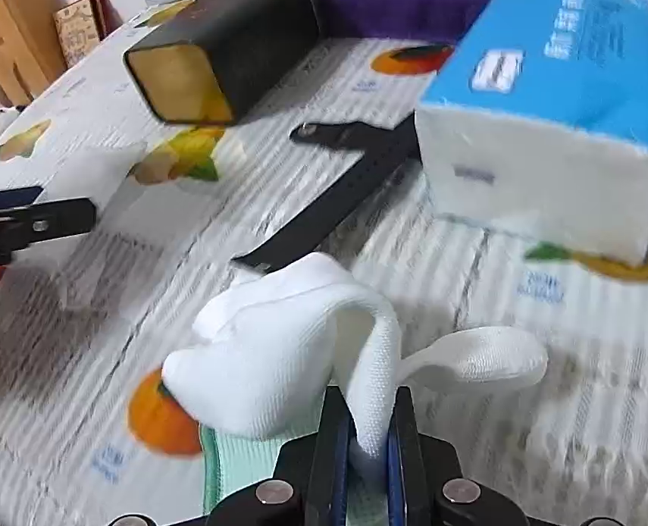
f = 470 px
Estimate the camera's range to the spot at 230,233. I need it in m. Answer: 0.212 m.
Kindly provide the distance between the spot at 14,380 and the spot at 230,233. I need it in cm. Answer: 13.6 cm.
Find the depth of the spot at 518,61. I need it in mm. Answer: 147 mm.
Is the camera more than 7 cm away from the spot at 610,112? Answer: Yep.
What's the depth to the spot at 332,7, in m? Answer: 0.303 m.
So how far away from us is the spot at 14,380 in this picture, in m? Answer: 0.193 m.
